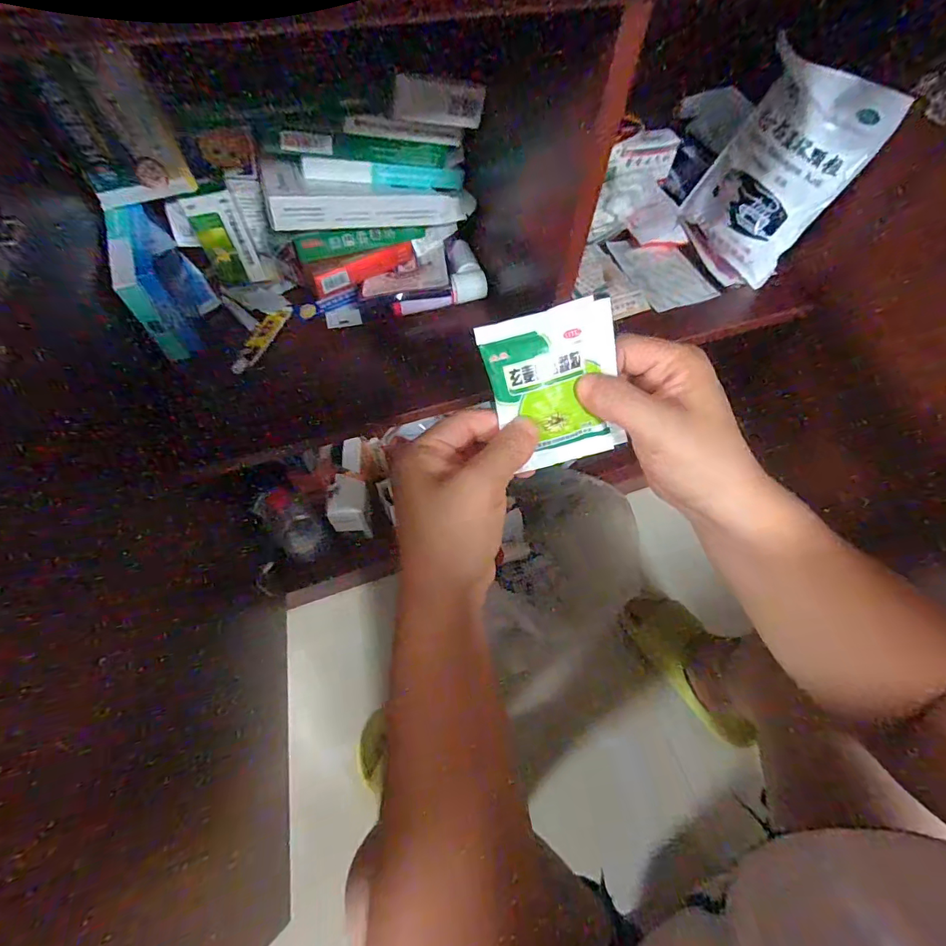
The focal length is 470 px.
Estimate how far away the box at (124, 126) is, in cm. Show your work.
Edges: (73, 47), (158, 200)
Real size ≈ 16.2 cm
Size in the image = √((158 - 73)² + (200 - 47)²) = 175 px
Depth = focal length · real size / size in the image = 470 · 16.2 / 175 = 43.5 cm
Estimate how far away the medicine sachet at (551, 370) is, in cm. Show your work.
Edges: (540, 312), (581, 458)
Real size ≈ 8.0 cm
Size in the image = √((581 - 540)² + (458 - 312)²) = 152 px
Depth = focal length · real size / size in the image = 470 · 8.0 / 152 = 24.7 cm
